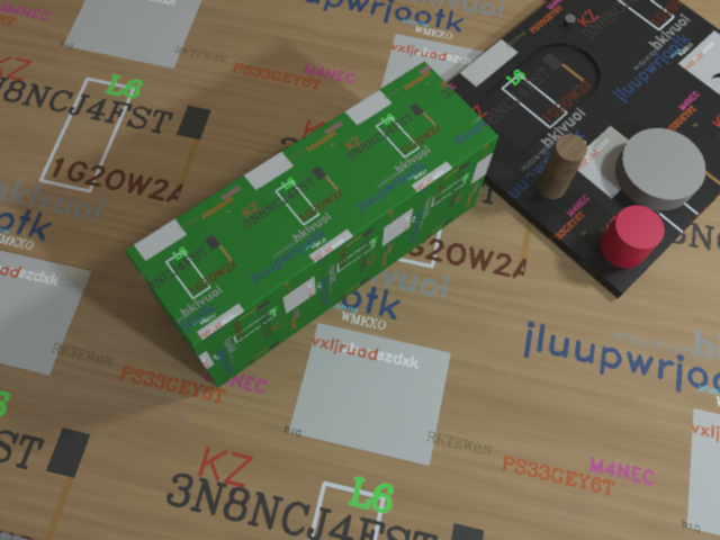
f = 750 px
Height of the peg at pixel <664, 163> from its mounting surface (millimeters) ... 15
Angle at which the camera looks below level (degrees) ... 67
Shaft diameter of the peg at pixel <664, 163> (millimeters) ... 54
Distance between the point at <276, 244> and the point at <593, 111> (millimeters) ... 261
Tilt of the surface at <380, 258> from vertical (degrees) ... 0
